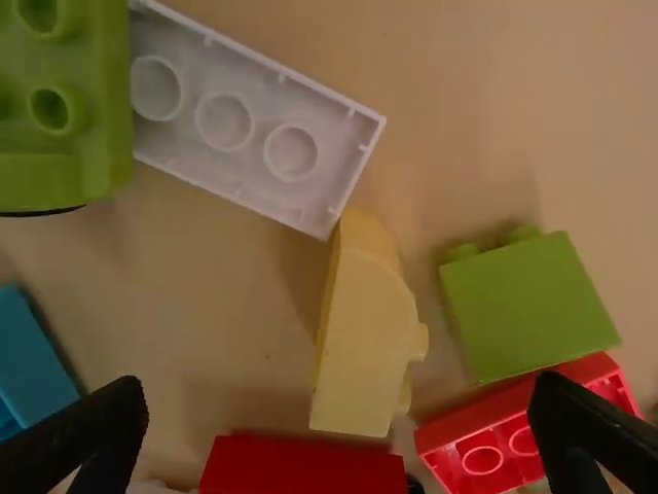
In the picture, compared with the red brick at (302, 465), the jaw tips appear higher.
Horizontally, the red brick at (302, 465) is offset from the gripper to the left.
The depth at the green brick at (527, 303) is 9.6 cm.
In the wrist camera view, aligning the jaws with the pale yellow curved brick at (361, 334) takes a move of 0.5 cm to the right and 1.8 cm up.
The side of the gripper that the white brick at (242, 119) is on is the left.
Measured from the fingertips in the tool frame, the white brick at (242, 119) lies 2.2 cm to the left, 6.0 cm up and 2.3 cm forward.
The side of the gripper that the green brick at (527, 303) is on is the right.
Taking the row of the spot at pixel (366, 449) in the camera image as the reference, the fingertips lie above it.
